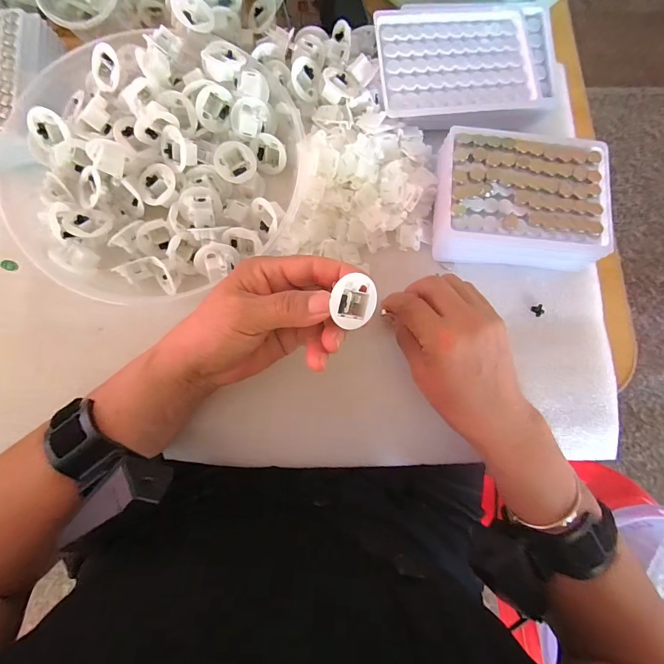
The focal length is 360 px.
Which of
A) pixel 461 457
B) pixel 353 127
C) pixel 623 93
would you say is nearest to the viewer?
pixel 461 457

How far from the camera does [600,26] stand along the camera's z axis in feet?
4.046

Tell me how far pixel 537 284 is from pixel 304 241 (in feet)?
0.667

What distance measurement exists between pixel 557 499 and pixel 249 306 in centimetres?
23.7

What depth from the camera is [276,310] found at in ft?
0.695

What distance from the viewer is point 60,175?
11.15 inches

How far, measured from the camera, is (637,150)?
1160 millimetres

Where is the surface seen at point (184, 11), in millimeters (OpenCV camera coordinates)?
(-117, -255, 285)

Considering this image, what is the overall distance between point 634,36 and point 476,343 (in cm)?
174.1

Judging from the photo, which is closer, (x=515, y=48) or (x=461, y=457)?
(x=461, y=457)

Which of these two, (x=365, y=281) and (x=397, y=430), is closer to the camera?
(x=365, y=281)

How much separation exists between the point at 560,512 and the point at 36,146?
0.473 metres

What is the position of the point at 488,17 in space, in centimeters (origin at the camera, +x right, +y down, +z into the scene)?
(13.4, -27.0, 30.9)

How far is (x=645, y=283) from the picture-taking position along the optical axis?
1107mm

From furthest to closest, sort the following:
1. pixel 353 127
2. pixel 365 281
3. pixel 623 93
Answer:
pixel 623 93 > pixel 353 127 > pixel 365 281

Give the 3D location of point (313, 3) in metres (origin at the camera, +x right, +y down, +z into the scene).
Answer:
(-0.023, -0.406, 0.443)

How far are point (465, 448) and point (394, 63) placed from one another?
12.39 inches

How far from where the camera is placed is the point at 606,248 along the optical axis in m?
0.278

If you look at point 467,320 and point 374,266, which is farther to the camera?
point 374,266

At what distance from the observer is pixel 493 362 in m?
0.234

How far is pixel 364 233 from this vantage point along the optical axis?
30.4 centimetres

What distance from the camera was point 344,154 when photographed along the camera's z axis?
0.291 metres

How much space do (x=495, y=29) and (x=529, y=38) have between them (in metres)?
0.034
